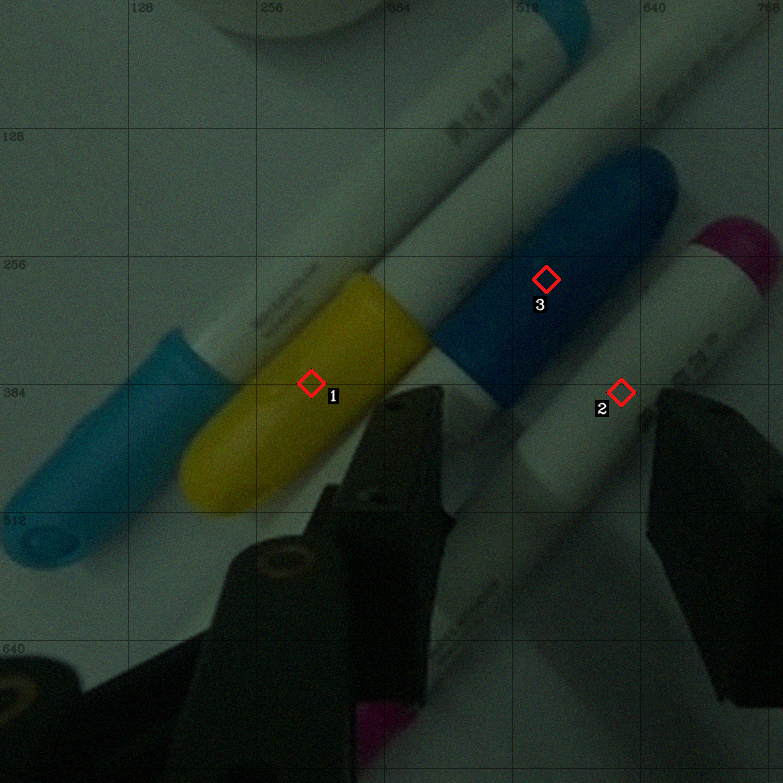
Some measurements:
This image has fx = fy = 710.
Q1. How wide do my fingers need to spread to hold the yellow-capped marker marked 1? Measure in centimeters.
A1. 1.6cm

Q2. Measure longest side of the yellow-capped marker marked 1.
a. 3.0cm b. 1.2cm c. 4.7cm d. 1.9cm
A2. c.

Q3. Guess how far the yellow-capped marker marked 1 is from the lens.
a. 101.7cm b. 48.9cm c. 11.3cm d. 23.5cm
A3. c.

